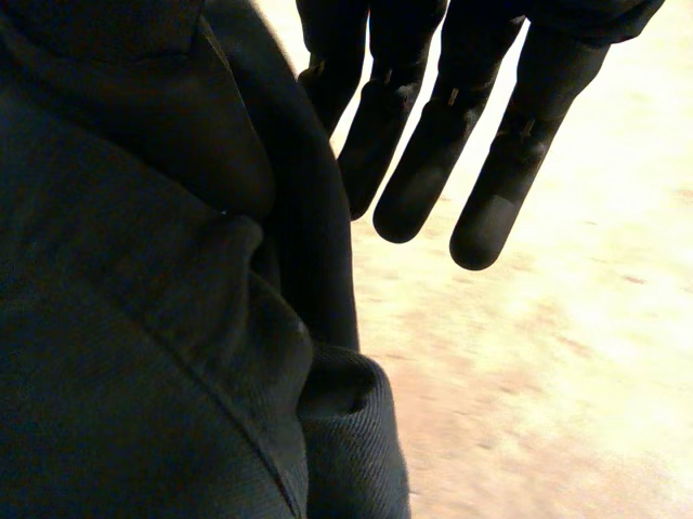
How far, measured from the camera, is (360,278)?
510 millimetres

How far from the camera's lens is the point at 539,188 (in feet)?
1.921

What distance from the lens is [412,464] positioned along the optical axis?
46.7 centimetres
